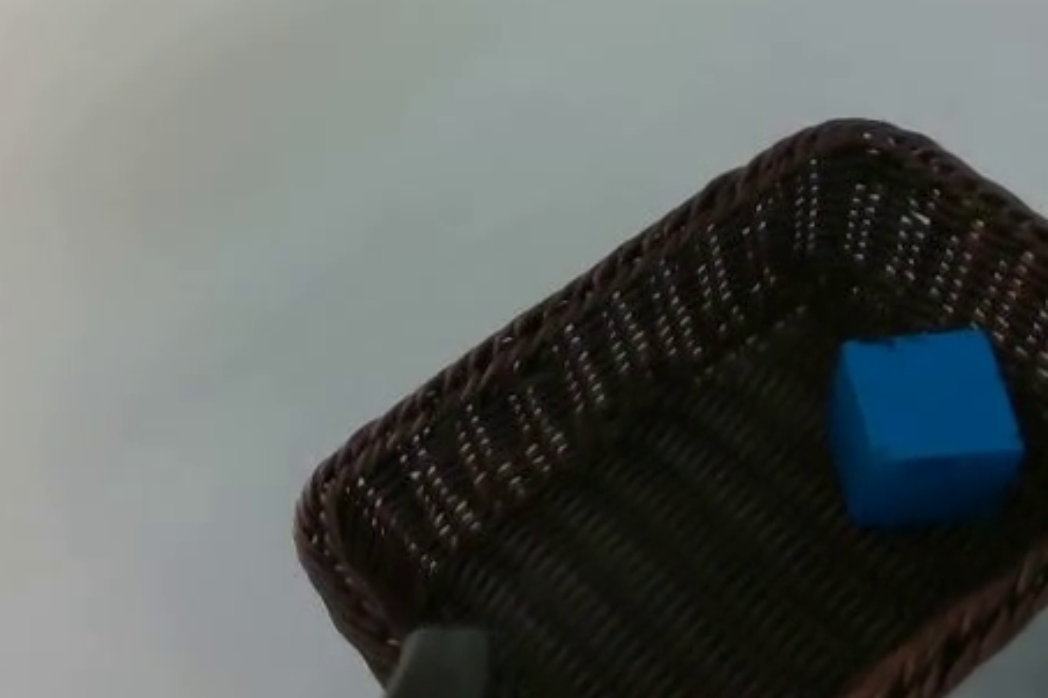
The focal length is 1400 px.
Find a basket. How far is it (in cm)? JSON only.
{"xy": [500, 368], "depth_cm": 50.8}
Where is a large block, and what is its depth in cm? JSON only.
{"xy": [921, 426], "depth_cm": 47.8}
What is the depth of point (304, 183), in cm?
66.8
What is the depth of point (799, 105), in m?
0.669
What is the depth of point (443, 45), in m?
0.718
